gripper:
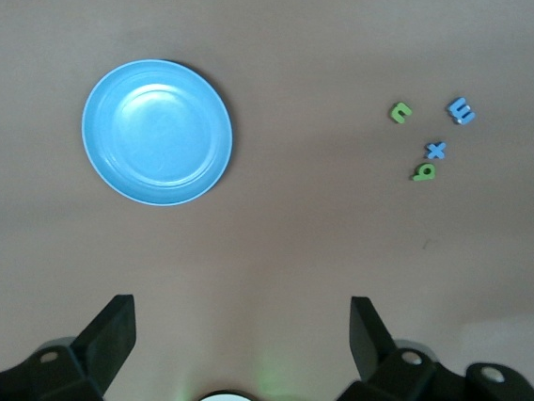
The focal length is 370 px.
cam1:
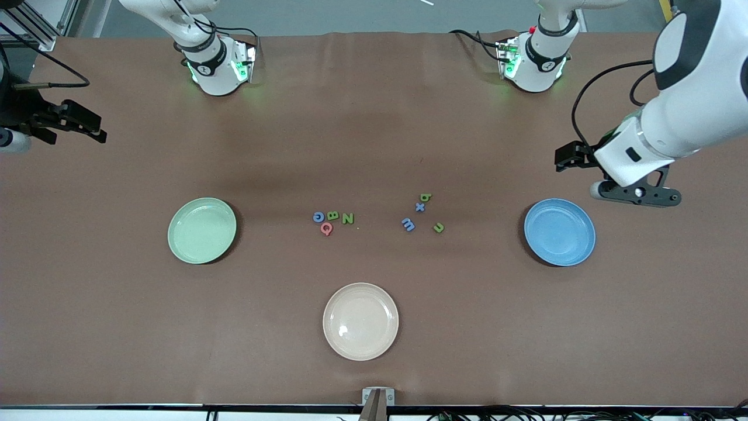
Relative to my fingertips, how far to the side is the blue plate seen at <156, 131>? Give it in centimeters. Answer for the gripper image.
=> Left by 14.2 cm.
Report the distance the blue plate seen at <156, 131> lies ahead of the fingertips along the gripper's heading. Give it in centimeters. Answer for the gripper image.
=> Approx. 35.2 cm.
